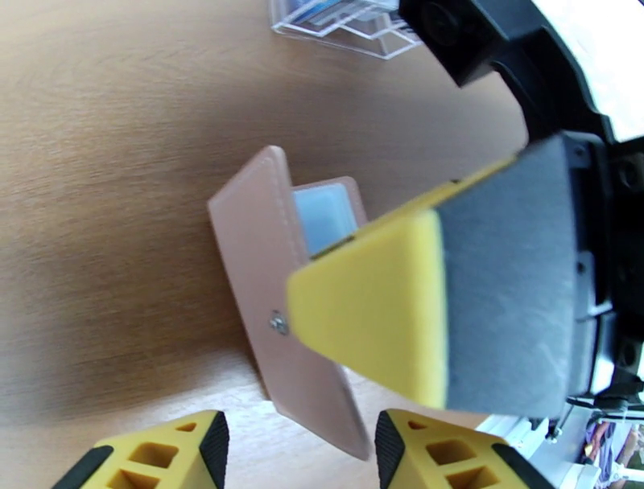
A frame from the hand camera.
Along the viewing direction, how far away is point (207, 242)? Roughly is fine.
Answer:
15 centimeters, roughly.
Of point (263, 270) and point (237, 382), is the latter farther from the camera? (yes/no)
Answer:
yes
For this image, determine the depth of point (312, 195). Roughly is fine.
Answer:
Somewhere near 17 centimeters.
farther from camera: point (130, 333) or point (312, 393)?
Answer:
It would be point (130, 333).
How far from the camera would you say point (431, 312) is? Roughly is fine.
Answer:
Maybe 5 centimeters.
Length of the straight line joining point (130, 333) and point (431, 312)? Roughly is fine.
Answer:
Estimated: 13 centimeters.
